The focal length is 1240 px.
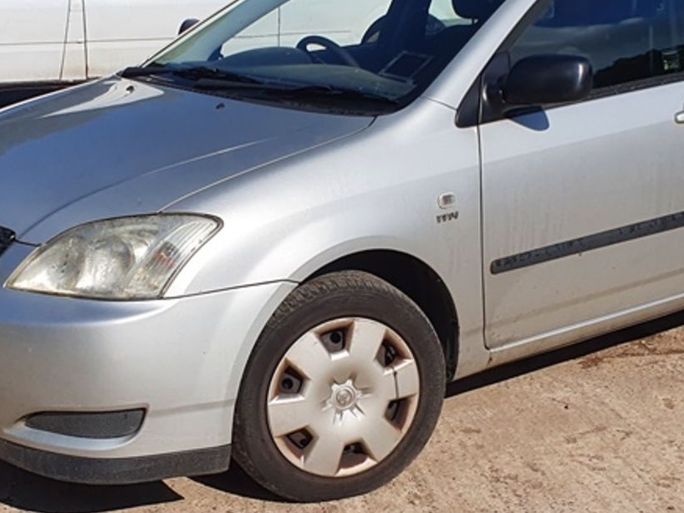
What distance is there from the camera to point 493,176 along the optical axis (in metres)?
3.75

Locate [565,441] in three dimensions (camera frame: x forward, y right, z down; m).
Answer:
(4.04, 0.72, 0.60)

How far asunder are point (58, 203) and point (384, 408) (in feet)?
3.59

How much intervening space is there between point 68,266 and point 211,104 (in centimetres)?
96

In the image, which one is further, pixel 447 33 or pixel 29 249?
pixel 447 33

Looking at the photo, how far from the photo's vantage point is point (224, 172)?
11.2 feet

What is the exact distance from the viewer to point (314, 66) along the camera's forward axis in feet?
13.7

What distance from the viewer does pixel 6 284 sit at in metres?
3.27

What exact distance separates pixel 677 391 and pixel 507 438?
786 millimetres

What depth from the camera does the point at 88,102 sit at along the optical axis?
4.25 meters

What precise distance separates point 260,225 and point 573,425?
1466mm

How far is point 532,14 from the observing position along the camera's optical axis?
3972mm

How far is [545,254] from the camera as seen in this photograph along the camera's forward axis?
391 centimetres

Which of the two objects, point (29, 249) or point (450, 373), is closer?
point (29, 249)

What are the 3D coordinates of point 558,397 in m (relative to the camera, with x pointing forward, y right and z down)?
(4.40, 0.76, 0.50)

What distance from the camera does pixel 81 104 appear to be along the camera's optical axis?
4.24 m

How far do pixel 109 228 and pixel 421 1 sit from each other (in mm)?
1594

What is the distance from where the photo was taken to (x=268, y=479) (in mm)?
3454

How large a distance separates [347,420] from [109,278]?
0.81 metres

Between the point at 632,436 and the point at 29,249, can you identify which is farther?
the point at 632,436

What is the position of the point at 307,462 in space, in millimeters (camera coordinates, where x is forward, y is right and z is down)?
(3499, -98, 579)
